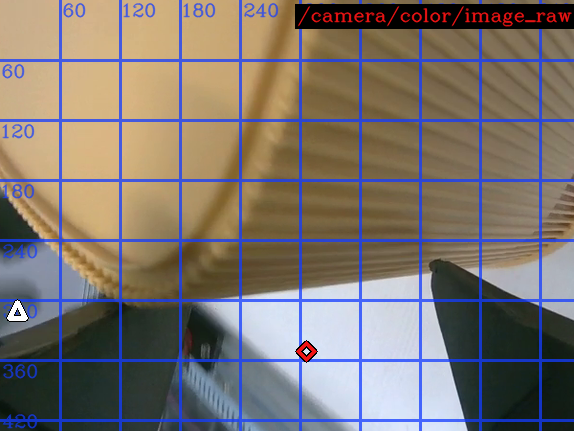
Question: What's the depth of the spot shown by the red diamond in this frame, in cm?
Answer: 45.1cm

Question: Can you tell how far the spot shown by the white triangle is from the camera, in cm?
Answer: 21.7cm

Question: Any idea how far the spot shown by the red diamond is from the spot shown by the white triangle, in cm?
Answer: 29.9cm

